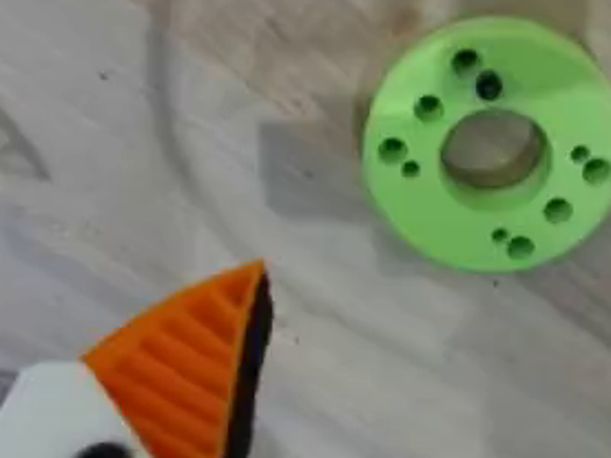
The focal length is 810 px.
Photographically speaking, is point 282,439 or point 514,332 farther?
point 282,439

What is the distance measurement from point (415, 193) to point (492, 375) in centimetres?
9.9

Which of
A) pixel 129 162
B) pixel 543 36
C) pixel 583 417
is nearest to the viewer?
pixel 543 36

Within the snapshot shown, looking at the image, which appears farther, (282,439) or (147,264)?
(282,439)

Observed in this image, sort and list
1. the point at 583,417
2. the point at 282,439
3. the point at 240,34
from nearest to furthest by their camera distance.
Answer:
the point at 240,34
the point at 583,417
the point at 282,439

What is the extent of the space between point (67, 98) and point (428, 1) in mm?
130

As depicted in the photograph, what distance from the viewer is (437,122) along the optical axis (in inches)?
10.31

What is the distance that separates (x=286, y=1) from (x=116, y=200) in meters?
0.100

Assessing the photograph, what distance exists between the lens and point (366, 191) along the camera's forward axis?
0.981 ft

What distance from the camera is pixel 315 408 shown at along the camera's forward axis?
34.8 centimetres

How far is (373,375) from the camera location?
0.336 metres

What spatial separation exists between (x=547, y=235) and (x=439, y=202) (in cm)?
4.0

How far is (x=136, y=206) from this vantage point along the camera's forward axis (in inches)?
12.44

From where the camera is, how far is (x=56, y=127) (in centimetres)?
30.6

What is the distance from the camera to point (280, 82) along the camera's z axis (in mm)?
286

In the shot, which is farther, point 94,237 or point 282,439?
point 282,439

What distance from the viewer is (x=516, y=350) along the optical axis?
321 millimetres

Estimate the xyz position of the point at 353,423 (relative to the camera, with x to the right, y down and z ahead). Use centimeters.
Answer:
(2.1, 8.5, 34.9)

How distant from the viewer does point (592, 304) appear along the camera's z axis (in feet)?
1.005

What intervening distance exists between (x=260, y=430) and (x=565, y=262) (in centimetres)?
15.2

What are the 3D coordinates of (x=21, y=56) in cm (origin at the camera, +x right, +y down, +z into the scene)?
(-9.5, -5.9, 29.6)

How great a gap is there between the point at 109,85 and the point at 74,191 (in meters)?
0.045

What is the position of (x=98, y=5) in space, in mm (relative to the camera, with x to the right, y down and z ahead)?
(-67, -74, 284)
